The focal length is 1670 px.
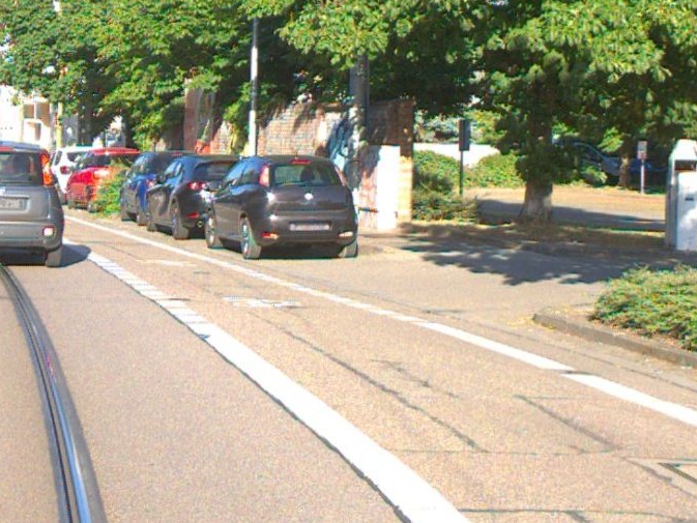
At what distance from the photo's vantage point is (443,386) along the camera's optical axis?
11.1m

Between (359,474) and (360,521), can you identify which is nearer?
(360,521)

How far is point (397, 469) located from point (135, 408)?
239 centimetres

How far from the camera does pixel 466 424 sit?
9521mm

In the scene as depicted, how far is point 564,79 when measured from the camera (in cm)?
2531

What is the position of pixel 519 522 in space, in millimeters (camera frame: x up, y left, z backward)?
(-1010, -682, -7086)

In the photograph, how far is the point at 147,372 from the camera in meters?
11.3

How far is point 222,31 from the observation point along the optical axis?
1622 inches

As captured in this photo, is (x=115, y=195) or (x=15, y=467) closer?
(x=15, y=467)

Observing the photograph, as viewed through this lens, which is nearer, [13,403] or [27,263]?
[13,403]

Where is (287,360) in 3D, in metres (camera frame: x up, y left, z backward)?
(-0.67, 0.44, -12.03)

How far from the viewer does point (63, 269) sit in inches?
799

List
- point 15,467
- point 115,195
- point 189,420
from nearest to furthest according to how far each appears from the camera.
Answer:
point 15,467, point 189,420, point 115,195

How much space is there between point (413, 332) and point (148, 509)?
24.6 feet

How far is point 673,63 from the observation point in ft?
90.4

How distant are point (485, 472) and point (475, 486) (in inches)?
17.0

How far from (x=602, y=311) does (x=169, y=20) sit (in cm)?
2661

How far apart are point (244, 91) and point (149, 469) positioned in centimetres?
3353

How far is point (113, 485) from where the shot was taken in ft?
25.2

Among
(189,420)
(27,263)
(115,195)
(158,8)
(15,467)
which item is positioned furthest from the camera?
(158,8)

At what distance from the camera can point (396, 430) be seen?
30.1ft

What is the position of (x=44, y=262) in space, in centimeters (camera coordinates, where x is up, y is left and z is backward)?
(-3, 399, -2180)

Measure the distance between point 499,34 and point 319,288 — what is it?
7.92m
